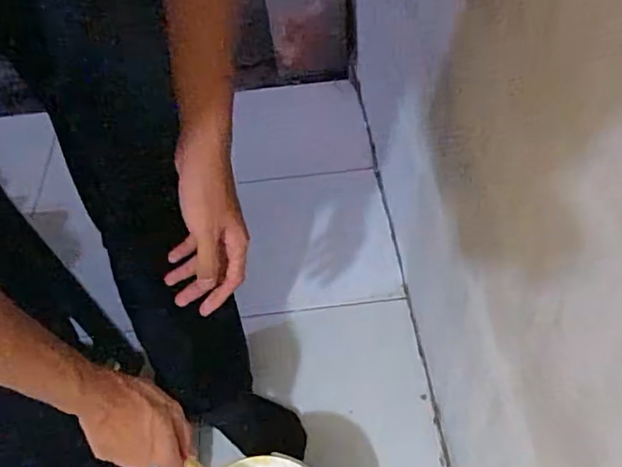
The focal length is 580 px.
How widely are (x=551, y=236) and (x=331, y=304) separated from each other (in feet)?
2.388

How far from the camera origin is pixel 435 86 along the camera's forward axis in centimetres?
81.1

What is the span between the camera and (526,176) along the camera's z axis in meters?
0.491

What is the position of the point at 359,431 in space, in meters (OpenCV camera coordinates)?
(0.079, 0.324, 0.919)

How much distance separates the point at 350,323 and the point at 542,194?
2.126ft

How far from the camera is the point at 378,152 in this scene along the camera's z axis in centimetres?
141.2

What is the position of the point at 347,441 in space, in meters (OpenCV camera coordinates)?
(0.059, 0.338, 0.911)

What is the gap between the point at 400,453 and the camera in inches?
34.79

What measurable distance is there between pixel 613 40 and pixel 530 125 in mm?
127

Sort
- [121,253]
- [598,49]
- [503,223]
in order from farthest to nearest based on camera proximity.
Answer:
[121,253]
[503,223]
[598,49]

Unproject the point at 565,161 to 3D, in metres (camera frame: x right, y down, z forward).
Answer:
(0.180, -0.050, 0.418)

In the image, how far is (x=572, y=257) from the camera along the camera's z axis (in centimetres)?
41.2

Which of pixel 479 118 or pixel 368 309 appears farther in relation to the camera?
pixel 368 309

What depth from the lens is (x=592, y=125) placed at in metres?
0.376

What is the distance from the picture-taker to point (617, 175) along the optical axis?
0.353 m

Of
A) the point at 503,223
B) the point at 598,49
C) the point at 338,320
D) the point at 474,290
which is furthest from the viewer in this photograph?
the point at 338,320

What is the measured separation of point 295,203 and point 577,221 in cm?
93.4

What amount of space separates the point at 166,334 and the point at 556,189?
0.611 metres

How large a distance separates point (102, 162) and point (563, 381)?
0.611 m

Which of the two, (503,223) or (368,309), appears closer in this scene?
(503,223)

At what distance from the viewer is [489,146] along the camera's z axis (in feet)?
1.923

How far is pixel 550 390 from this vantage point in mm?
461
